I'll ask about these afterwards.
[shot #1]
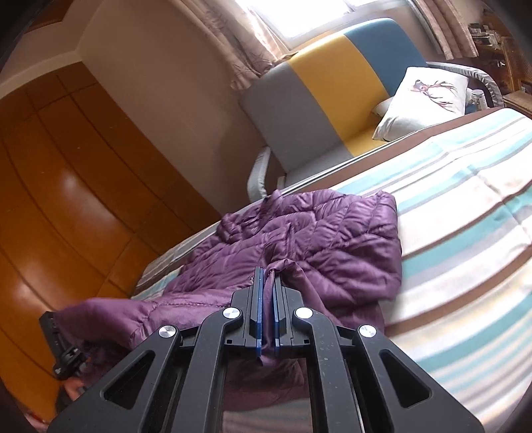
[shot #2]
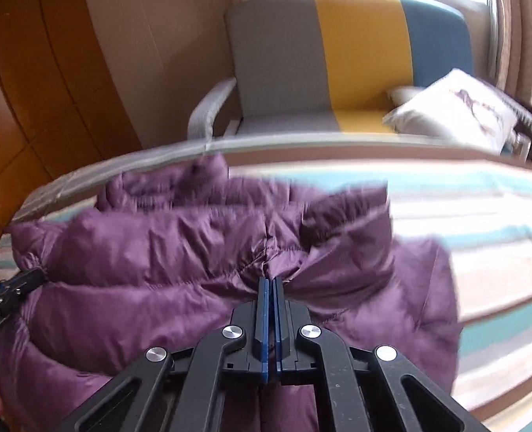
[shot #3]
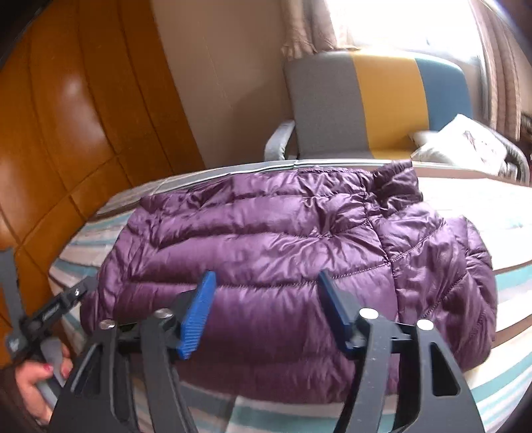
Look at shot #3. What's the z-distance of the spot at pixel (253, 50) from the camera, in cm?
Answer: 101cm
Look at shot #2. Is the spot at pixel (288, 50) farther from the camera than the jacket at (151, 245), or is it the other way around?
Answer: the spot at pixel (288, 50)
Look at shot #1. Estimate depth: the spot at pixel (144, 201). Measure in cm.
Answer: 134cm
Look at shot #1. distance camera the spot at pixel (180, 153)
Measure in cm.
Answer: 160cm
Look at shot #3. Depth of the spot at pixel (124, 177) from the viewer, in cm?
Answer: 101cm
